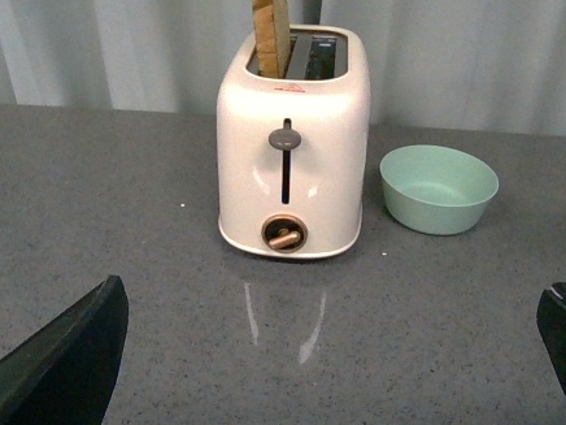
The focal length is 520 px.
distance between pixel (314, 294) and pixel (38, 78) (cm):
55.1
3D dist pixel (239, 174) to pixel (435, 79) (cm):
39.0
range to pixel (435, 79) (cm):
69.4
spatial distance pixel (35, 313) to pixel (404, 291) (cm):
30.8
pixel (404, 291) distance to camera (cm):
45.2
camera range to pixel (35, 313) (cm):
42.4
